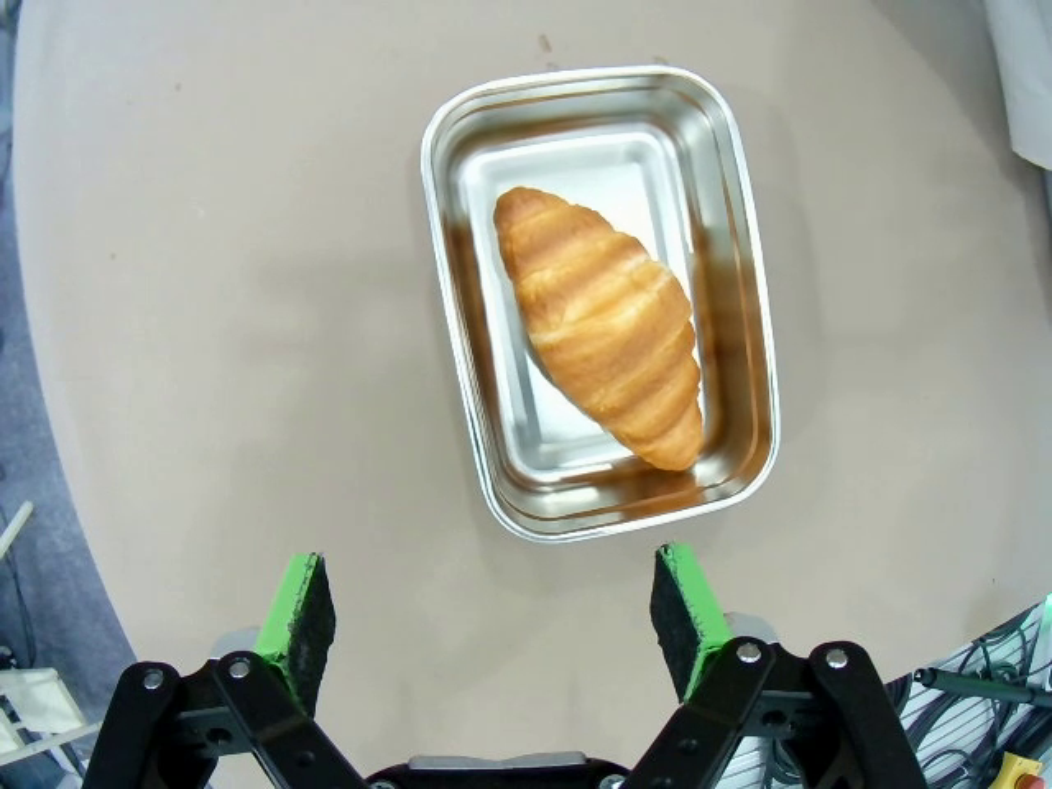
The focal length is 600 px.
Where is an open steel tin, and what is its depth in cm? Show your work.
Position in the image: (743, 280)
Endpoints: (447, 325), (763, 272)
Span in the image = sqrt((763 - 447)**2 + (325 - 272)**2) = 320 px
Physical span ~ 14.0 cm
Distance from the camera = focal length * physical span / span in the image = 600 * 14.0 / 320 = 26.2 cm
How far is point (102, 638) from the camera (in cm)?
125.0
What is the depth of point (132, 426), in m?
0.282
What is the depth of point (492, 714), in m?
0.327
